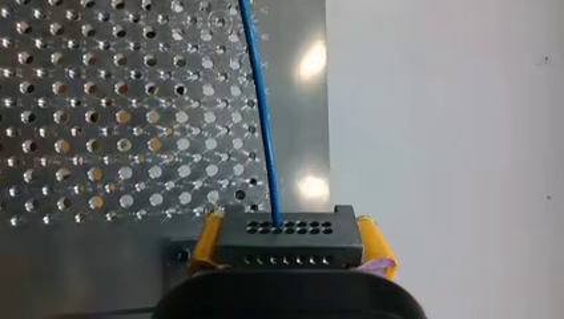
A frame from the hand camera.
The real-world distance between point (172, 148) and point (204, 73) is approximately 59 mm.
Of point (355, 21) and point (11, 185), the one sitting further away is point (355, 21).
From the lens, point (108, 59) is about 280 mm away.
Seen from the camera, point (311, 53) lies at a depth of 311 mm.
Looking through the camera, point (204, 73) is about 293 mm away.
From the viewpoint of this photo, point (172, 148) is 289 mm away.
